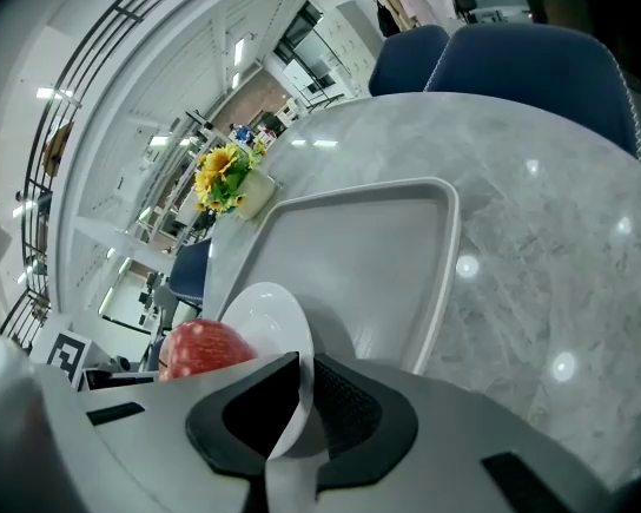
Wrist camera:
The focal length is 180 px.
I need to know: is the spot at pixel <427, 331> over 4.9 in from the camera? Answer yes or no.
No.
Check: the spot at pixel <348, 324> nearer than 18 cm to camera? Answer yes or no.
Yes.
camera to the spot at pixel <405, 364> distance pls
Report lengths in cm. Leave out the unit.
9.5
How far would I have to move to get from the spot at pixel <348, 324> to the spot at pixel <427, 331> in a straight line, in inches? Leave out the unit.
2.4
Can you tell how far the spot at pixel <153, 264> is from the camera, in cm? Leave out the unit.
200.9
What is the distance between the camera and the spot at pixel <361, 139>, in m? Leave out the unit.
0.285
